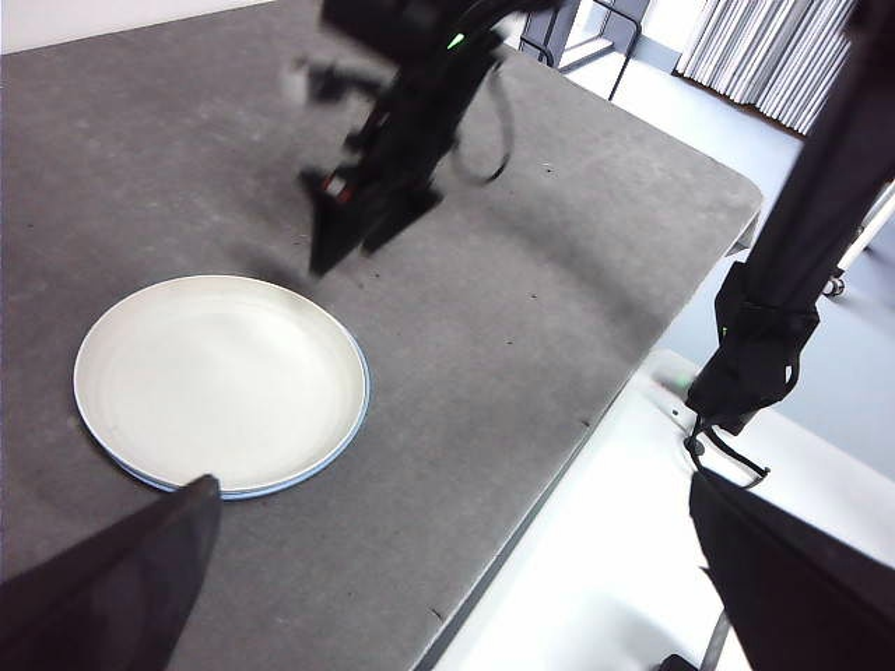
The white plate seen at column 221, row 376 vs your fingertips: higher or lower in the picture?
higher
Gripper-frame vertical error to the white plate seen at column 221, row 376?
down: 5.4in
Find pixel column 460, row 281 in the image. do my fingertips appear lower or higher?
lower
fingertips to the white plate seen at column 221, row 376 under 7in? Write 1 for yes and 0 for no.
0
